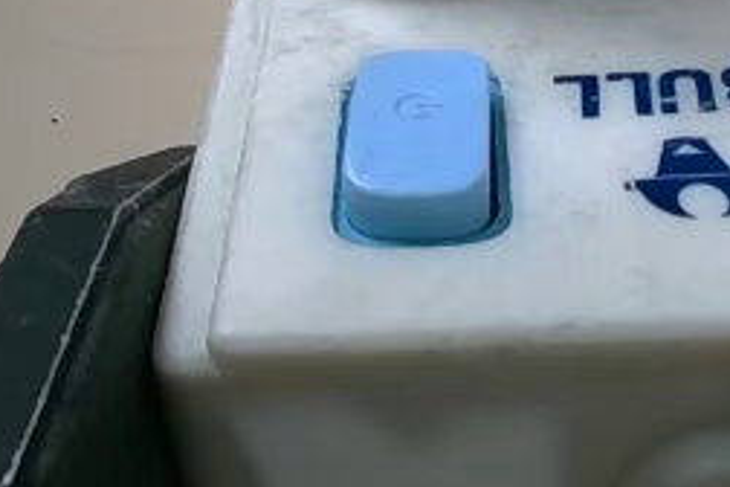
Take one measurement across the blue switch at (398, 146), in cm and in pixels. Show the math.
True span ≈ 1.0 cm
Opposite edges: (343, 146), (491, 146)
Span in pixels = 491 − 343 = 148 px
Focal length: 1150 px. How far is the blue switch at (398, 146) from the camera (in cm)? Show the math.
Depth = focal length × true span / span in pixels = 1150 × 1.0 / 148 = 7.8 cm
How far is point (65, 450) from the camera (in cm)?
6.1
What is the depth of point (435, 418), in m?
0.074
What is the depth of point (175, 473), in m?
0.077
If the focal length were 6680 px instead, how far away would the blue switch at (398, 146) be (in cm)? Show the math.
Depth = focal length × true span / span in pixels = 6680 × 1.0 / 148 = 45.1 cm
